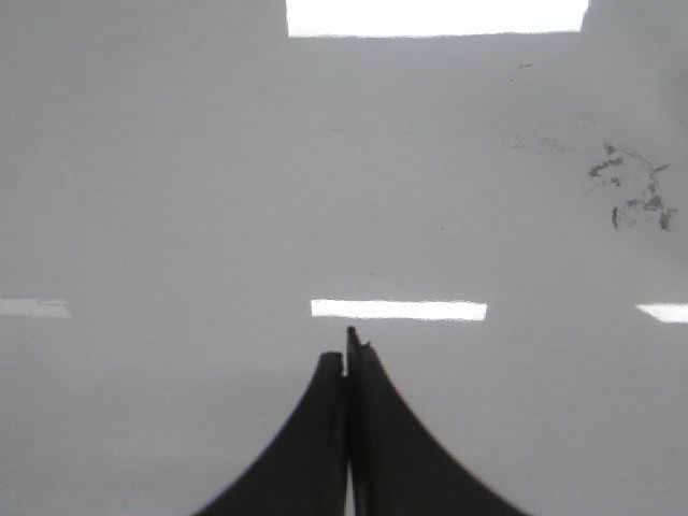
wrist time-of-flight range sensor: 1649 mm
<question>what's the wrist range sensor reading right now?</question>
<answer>The wrist range sensor reads 1649 mm.</answer>
<question>How far forward is the spot near (162, 161), measured from the fingertips along where the gripper points?</question>
<answer>0.256 m</answer>
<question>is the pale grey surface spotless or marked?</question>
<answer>marked with dark smudges</answer>
<question>How much do the fingers need to go left or right to get in line with the spot near (162, 161)?</question>
<answer>Left: 0.125 m</answer>
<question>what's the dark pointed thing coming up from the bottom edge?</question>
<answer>It looks like the robot's own gripper.</answer>
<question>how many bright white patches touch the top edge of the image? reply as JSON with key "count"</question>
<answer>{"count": 1}</answer>
